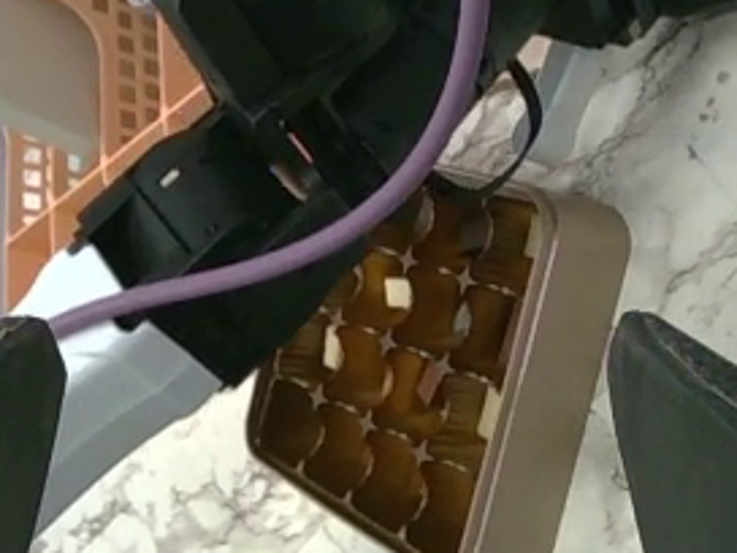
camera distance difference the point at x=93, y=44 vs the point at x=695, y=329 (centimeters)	29.4
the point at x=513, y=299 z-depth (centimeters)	50.8
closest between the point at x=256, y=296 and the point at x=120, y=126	point at x=256, y=296
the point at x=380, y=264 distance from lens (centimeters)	56.5
